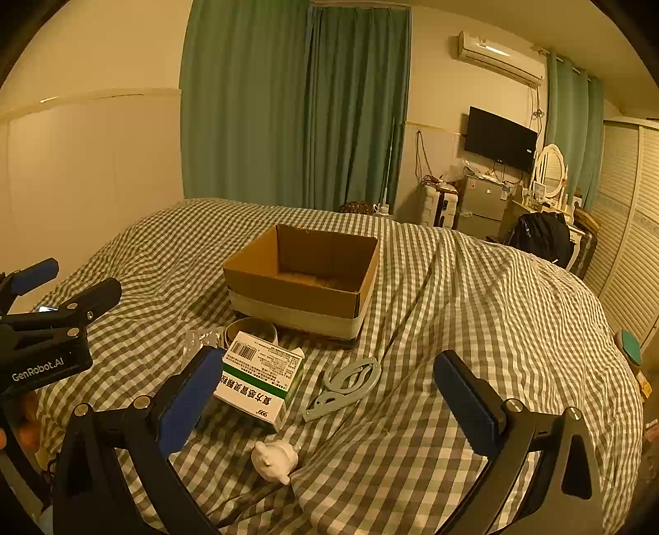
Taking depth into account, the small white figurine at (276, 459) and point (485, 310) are 13.3 inches apart.
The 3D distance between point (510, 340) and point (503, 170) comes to 91.4 inches.
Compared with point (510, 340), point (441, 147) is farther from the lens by 65.5 inches.
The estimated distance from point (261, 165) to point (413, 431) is 66.7 inches.
